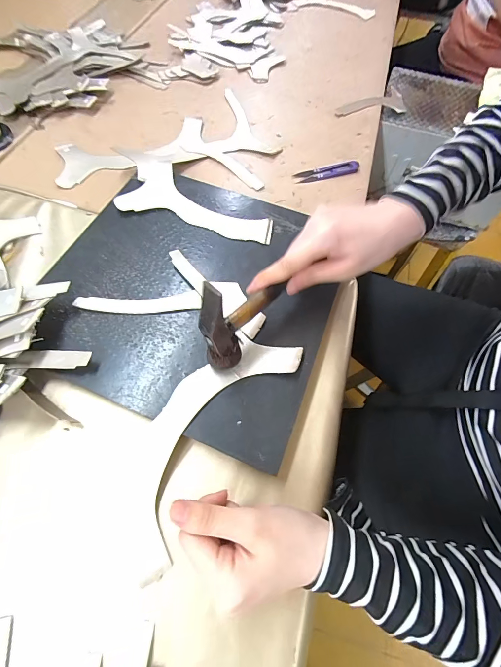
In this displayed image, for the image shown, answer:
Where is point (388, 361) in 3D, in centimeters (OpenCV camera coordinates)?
(24.1, 4.9, 55.4)

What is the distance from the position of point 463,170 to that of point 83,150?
50.4 centimetres

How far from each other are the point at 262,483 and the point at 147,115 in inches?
22.84

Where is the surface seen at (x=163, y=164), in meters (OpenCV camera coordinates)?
(-0.114, -0.224, 0.420)

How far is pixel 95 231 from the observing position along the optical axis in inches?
14.83

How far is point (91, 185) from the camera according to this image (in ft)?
1.47

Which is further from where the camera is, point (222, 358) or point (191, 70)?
point (191, 70)

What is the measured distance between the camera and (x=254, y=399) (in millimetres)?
294

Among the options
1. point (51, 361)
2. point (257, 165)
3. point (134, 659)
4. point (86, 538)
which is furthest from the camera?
point (257, 165)

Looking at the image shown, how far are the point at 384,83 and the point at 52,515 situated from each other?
2.719ft

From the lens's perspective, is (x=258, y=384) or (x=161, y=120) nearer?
(x=258, y=384)

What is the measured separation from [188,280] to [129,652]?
311mm

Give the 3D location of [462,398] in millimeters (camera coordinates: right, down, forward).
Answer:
(248, 77, 373)

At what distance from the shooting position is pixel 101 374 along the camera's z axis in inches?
11.69

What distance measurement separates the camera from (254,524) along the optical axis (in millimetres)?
209

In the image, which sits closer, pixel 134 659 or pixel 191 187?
pixel 134 659

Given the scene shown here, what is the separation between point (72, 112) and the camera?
0.51 meters

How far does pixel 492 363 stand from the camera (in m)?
0.37

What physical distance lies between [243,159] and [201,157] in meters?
0.06

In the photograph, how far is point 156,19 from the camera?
2.306 ft

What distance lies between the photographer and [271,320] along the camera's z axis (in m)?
0.33

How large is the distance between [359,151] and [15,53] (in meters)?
0.66

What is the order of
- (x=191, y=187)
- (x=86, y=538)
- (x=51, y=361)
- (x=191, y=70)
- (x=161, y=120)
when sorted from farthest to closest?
(x=191, y=70)
(x=161, y=120)
(x=191, y=187)
(x=51, y=361)
(x=86, y=538)
